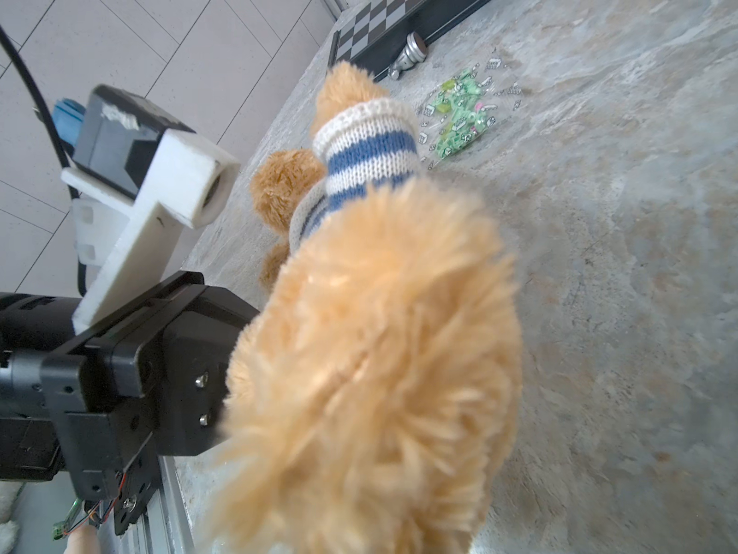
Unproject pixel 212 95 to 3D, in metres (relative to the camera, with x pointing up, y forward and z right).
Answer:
(0.321, 0.621, -0.297)

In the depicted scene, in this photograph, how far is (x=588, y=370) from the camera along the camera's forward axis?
0.158m

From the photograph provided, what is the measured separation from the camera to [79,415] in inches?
4.30

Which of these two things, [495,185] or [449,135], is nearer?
[495,185]

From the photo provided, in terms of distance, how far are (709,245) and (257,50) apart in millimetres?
742

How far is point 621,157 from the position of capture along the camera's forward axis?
197 mm

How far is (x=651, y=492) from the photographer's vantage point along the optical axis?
0.125 meters

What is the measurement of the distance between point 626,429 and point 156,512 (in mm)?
423

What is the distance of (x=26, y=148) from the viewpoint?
0.499m

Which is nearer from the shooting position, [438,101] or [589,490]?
[589,490]

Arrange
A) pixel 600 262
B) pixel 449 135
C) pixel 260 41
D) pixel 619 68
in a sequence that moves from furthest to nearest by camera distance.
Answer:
pixel 260 41
pixel 449 135
pixel 619 68
pixel 600 262

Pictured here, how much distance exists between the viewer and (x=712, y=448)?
4.78 inches

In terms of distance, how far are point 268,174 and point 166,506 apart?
1.101 ft

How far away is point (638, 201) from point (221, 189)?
22.1cm

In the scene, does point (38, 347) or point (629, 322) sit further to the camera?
point (629, 322)

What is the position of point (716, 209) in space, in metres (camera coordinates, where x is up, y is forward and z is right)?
(0.032, 0.158, 0.176)

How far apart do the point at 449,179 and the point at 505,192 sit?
55 millimetres

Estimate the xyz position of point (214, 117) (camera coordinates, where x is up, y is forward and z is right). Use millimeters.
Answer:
(288, 632, -300)

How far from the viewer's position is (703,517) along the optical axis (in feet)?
0.376

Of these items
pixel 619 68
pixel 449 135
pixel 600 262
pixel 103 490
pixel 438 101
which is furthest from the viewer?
pixel 438 101

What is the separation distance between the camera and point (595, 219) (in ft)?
0.623

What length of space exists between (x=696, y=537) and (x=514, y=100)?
10.63 inches

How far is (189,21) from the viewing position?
57.6cm
